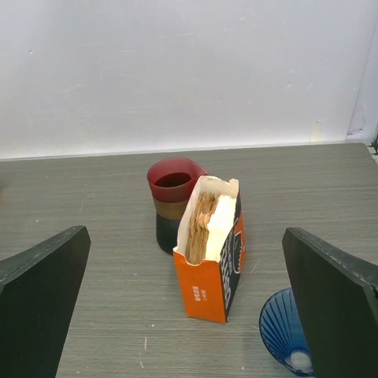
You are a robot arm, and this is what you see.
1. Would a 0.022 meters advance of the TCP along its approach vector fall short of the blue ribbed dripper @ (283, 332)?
Yes
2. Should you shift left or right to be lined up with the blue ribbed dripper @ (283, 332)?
Right
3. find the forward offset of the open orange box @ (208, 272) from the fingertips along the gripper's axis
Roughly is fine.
0.09 meters
